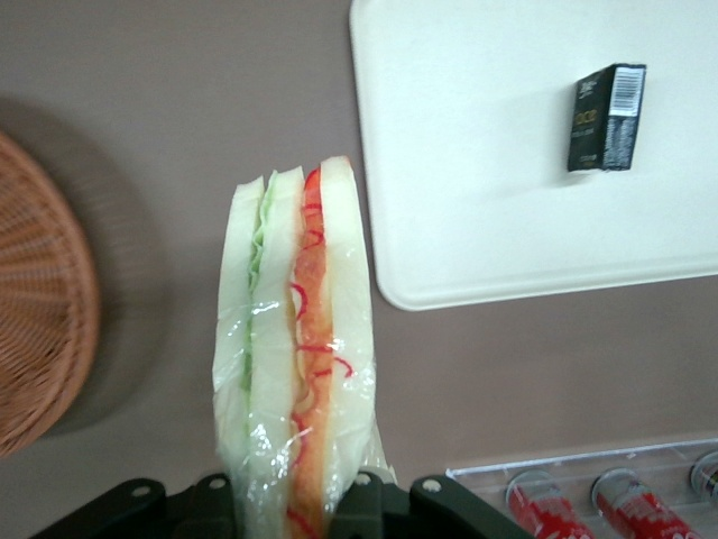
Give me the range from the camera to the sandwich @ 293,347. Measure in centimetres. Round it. About 12 centimetres.
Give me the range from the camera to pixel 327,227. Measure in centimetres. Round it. About 14 centimetres.
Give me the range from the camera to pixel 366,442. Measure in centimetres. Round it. About 12 centimetres.
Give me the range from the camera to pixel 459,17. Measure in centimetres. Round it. About 34 centimetres.
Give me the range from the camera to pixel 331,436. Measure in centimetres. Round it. About 11 centimetres.
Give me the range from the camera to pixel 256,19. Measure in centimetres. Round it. About 34 centimetres.
